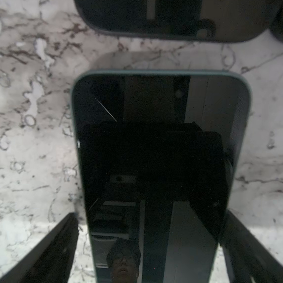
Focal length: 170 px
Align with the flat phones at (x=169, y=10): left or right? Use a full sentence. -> In this image, the flat phones at (x=169, y=10) sits on the gripper's right.
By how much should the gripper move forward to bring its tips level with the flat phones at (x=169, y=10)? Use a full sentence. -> Measured along the approach axis, the fingertips are short of the flat phones at (x=169, y=10) by 0.7 cm.
